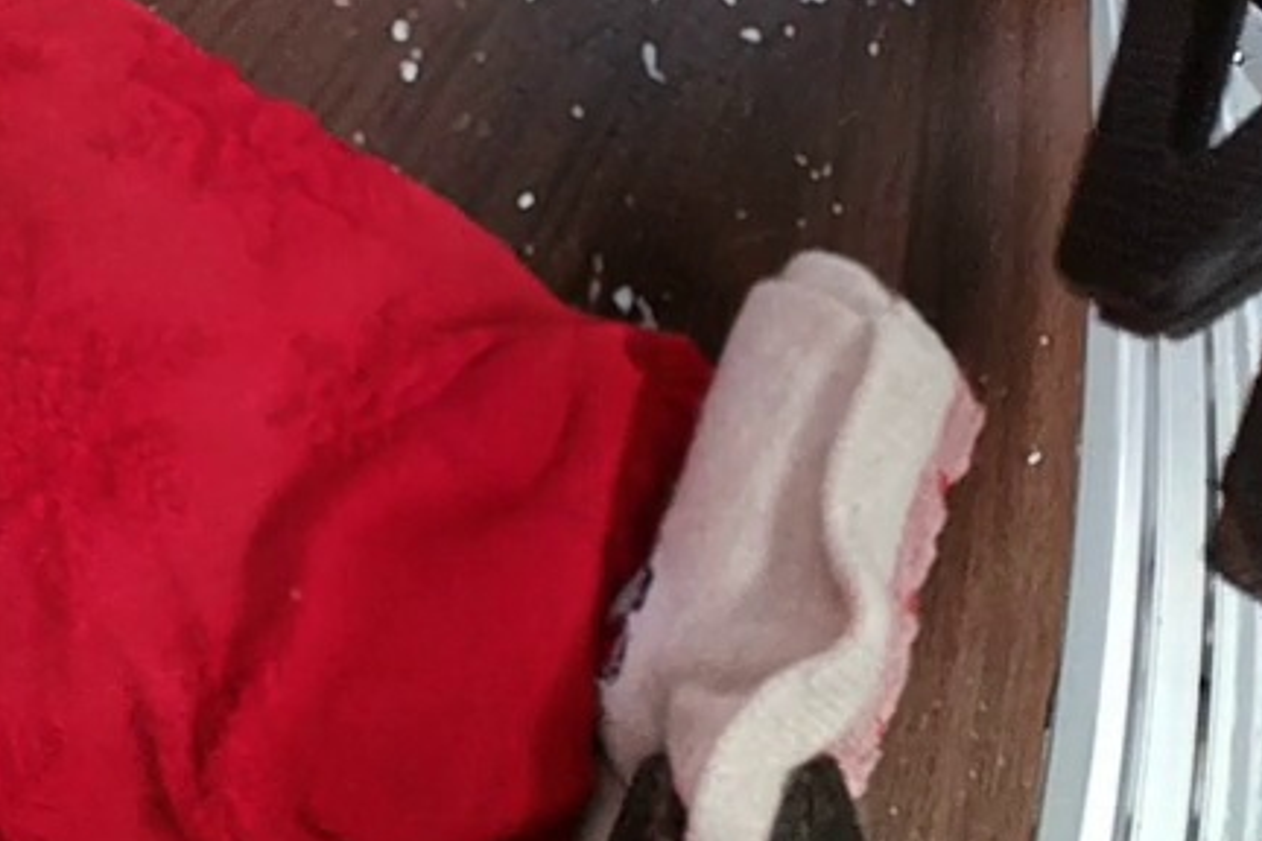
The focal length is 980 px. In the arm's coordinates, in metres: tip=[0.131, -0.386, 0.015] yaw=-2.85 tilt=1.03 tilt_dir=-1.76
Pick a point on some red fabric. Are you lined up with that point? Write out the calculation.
Red fabric: at (208, 500)
Where the gripper would land if lowered straight down: (657, 788)
Offset right in the picture ≈ -0.054 m
Offset up in the picture ≈ 0.026 m
Picture right, in the arm's axes = (cos(yaw), sin(yaw)) = (cos(-2.85), sin(-2.85)) = (-0.958, -0.287)
Picture up, in the arm's axes = (-sin(yaw), cos(yaw)) = (0.287, -0.958)
Move = offset right * picture right + offset up * picture up = -0.054 * (-0.958, -0.287) + 0.026 * (0.287, -0.958) = (0.059, -0.009) m
Target = tip + move = (0.131, -0.386) + (0.059, -0.009) = (0.190, -0.395) m
Distance to move = sqrt(0.059^2 + (-0.009)^2) = 0.060 m
Lined up (within 0.02 m)? 0.060 >= 0.02, so no
